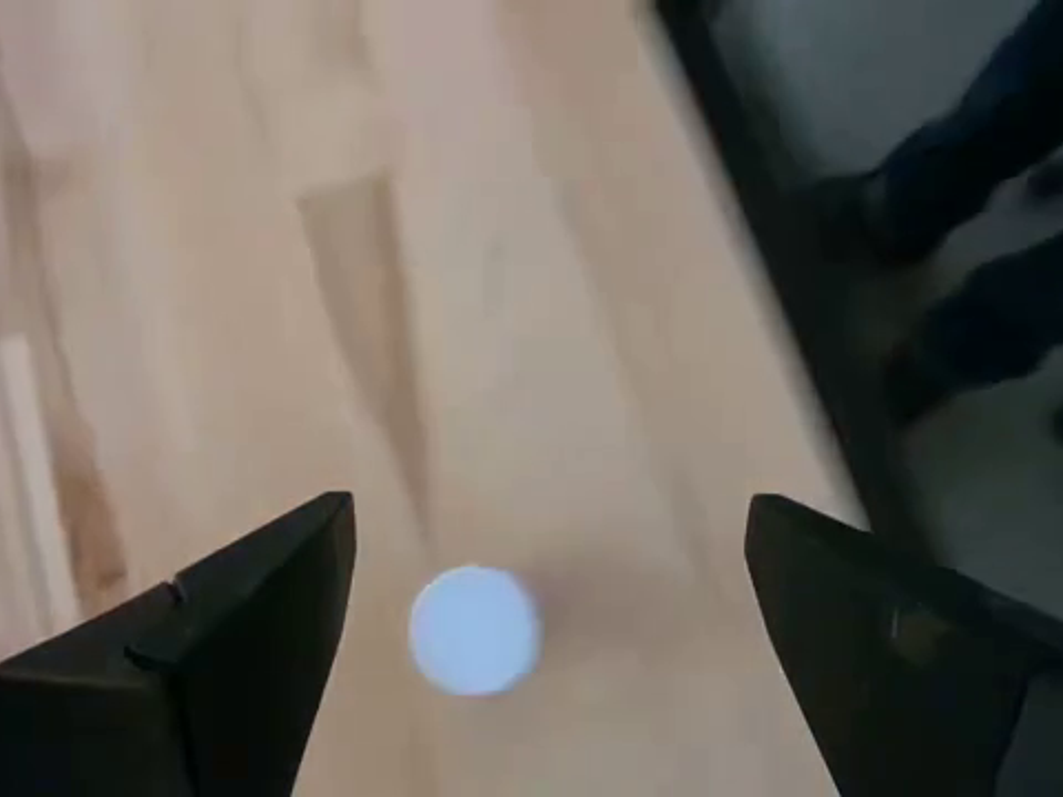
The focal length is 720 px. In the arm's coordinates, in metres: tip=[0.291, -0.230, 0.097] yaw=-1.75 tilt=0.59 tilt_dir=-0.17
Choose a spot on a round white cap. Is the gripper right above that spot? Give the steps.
Round white cap: pixel (470, 632)
Going straight down, the gripper lands at: (537, 555)
Error right in the picture ≈ -0.017 m
Error up in the picture ≈ -0.018 m
Picture right, in the arm's axes = (cos(yaw), sin(yaw)) = (cos(-1.75), sin(-1.75)) = (-0.178, -0.984)
Picture up, in the arm's axes = (-sin(yaw), cos(yaw)) = (0.984, -0.178)
Move = error right × picture right + error up × picture up = -0.017 × (-0.178, -0.984) + (-0.018) × (0.984, -0.178) = (-0.015, 0.020) m
Target = tip + move = (0.291, -0.230) + (-0.015, 0.020) = (0.276, -0.210) m
Distance to move = √((-0.015)² + 0.020²) = 0.025 m
Lined up (within 0.02 m)? 0.025 ≥ 0.02, so no
